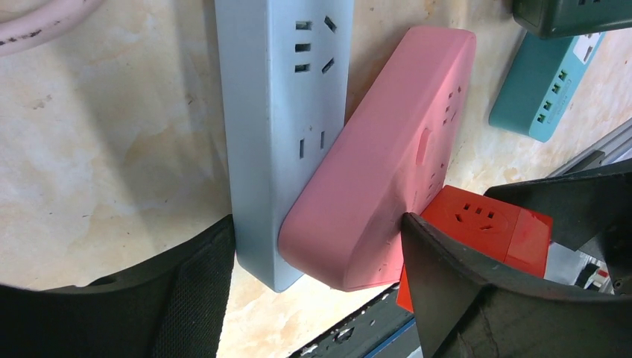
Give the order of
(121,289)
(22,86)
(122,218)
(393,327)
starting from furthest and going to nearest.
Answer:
1. (393,327)
2. (122,218)
3. (22,86)
4. (121,289)

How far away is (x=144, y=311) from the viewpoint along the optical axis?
6.6cm

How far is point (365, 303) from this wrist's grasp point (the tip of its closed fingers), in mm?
141

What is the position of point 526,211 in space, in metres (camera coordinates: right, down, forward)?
(0.109, 0.017, 0.170)

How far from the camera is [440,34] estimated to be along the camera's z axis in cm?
15.2

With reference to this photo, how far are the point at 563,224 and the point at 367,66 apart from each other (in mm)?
150

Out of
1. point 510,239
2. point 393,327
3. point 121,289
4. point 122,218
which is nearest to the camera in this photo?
point 121,289

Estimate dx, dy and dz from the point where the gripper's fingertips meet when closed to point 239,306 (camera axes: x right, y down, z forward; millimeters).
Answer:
(-46, 52, 32)

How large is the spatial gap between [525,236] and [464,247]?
7.9 centimetres

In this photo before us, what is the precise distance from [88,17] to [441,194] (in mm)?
177

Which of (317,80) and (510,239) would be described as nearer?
(317,80)

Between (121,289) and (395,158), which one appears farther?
(395,158)

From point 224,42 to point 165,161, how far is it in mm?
54

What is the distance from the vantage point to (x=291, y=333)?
0.218 metres

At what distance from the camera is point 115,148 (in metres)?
0.114

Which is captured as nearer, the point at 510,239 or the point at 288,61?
the point at 288,61

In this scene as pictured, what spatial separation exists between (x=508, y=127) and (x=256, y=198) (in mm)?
212

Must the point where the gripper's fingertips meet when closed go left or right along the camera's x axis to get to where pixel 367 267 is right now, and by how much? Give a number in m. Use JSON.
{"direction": "right", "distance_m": 0.018}

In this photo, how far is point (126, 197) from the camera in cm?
12.3

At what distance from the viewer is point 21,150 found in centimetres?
10.0

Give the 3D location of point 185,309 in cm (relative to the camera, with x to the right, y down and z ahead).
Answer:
(-3.7, 3.5, 8.6)

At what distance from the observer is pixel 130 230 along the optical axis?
129 mm

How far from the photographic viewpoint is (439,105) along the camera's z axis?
0.143 metres

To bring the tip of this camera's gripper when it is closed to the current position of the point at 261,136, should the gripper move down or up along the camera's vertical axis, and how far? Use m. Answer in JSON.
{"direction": "up", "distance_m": 0.033}

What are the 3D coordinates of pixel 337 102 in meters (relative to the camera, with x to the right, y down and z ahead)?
(0.006, -0.030, 0.128)

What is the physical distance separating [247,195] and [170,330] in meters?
0.053

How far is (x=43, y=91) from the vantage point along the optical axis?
3.83 inches
